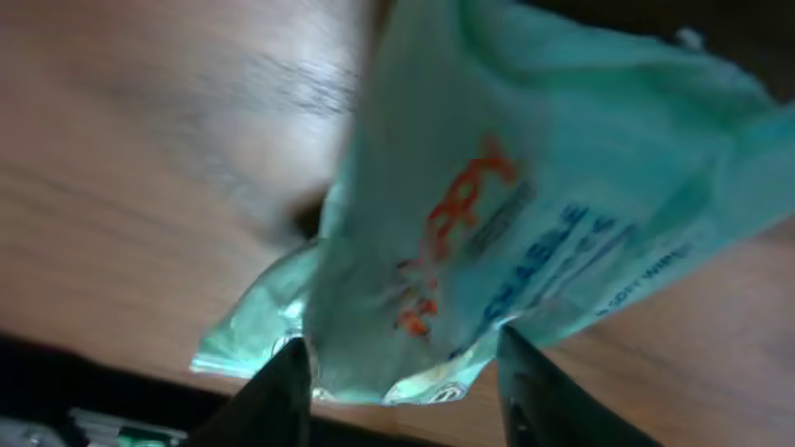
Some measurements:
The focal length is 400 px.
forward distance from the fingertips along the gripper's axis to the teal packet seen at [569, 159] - 0.6 centimetres
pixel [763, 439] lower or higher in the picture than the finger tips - lower
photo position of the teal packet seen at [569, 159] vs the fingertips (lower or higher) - higher
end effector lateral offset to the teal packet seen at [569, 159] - 3.5 centimetres to the right
